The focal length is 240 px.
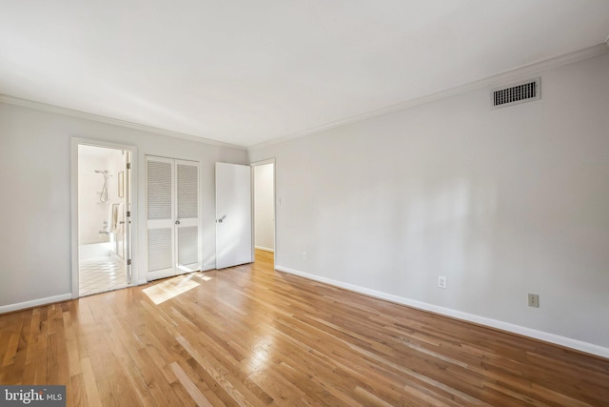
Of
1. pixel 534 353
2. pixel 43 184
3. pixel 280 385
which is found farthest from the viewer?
pixel 43 184

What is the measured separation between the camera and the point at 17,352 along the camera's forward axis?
6.88 ft

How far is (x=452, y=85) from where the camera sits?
263 centimetres

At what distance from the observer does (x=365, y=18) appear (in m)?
1.68

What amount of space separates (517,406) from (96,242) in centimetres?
960

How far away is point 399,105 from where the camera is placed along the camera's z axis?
10.1 ft

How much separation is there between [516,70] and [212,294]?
433 centimetres

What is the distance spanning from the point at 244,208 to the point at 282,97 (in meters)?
2.80

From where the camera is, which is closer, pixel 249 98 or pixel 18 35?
pixel 18 35

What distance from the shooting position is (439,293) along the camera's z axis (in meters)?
2.83

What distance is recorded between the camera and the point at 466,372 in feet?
6.05

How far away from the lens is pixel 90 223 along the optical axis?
724cm

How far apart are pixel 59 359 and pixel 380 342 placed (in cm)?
271

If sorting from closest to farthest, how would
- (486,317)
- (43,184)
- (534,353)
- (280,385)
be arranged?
(280,385) < (534,353) < (486,317) < (43,184)

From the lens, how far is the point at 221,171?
15.6 ft

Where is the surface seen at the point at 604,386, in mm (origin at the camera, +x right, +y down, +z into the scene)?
(2090, 1272, 1694)

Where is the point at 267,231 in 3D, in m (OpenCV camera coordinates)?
(-1.04, 0.78, 6.89)

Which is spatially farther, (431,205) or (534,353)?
(431,205)

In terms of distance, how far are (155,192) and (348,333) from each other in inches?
145

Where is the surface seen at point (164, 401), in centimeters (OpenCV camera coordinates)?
(-90, 127, 156)

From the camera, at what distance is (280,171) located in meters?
4.67

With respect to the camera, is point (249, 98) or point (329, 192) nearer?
point (249, 98)

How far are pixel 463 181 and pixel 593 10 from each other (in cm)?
148
